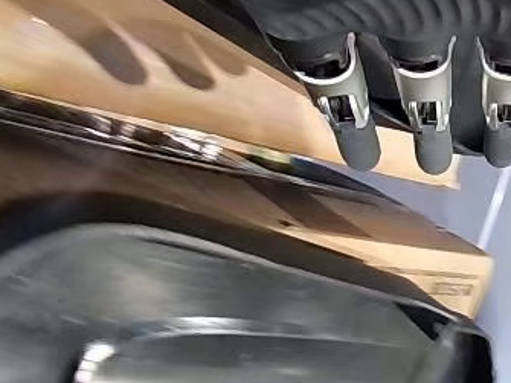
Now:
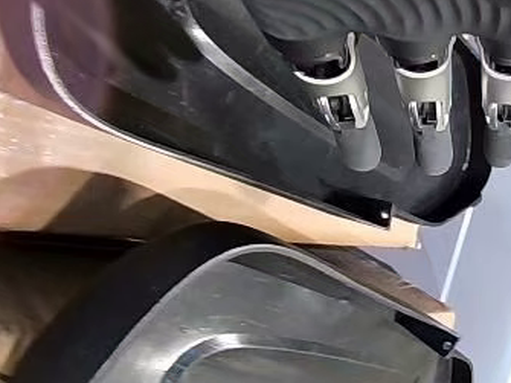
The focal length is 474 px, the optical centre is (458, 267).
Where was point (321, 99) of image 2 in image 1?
on the gripper
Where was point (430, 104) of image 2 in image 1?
on the gripper
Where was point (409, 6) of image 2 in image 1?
on the gripper
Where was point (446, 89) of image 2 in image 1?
on the gripper
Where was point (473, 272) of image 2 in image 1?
out of view
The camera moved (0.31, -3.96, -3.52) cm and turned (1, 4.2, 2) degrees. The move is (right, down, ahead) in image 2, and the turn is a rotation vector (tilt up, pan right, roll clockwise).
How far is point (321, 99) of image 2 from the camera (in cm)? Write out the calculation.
Same point in image 1: it moves with the camera, so can't triangulate
Depth by eye: about 14.0 cm
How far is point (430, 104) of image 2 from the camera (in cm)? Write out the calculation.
Same point in image 1: it moves with the camera, so can't triangulate
Depth by eye: about 15.7 cm
